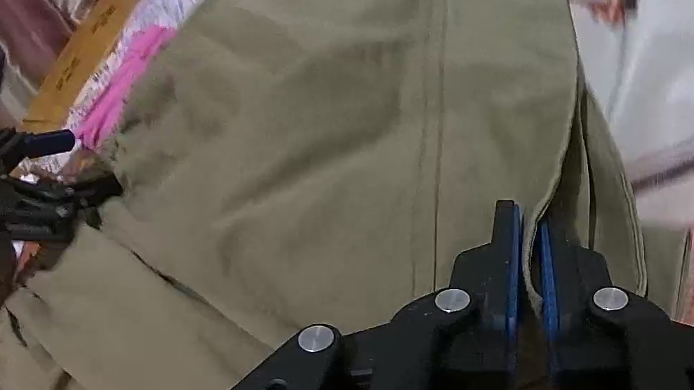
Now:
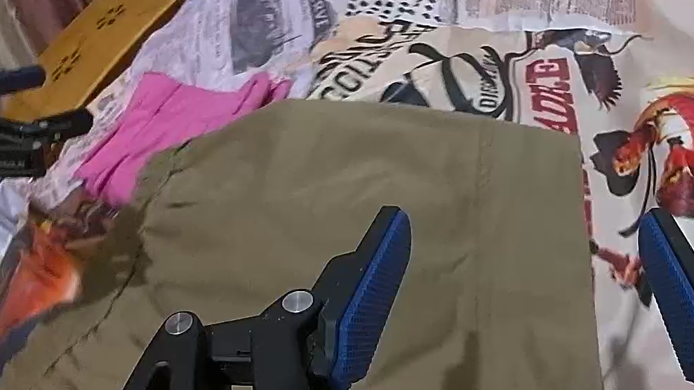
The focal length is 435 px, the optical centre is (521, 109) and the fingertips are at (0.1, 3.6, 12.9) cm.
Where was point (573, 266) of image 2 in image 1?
[544, 10]
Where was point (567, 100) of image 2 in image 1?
out of view
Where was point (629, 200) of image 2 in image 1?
out of view
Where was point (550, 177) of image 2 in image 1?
out of view
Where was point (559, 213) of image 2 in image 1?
out of view
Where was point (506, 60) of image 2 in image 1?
out of view
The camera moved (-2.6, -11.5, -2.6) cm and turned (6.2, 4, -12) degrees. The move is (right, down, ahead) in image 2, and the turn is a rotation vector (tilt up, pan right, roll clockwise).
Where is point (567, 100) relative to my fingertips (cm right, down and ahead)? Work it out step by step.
Match in image 1: out of view, so can't triangulate
Depth: about 35.7 cm
Right of the camera = (x - centre x) * depth / focal length = (567 - 521) * 35.7 / 435 = 3.8 cm
Down from the camera = (y - centre y) * depth / focal length = (100 - 109) * 35.7 / 435 = -0.7 cm
Offset = (right, down, depth) - fingertips = (3.8, -0.7, 35.7) - (0.1, 3.6, 12.9) = (3.7, -4.3, 22.8) cm
Is that point where the fingertips would close? no
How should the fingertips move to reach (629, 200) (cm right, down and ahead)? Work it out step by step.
Match in image 1: out of view, so can't triangulate
Depth: about 28.1 cm
Right of the camera: about 7.2 cm
Down from the camera: about 6.1 cm
Offset = (right, down, depth) - fingertips = (7.2, 6.1, 28.1) - (0.1, 3.6, 12.9) = (7.1, 2.5, 15.2) cm
Is that point where the fingertips would close? no
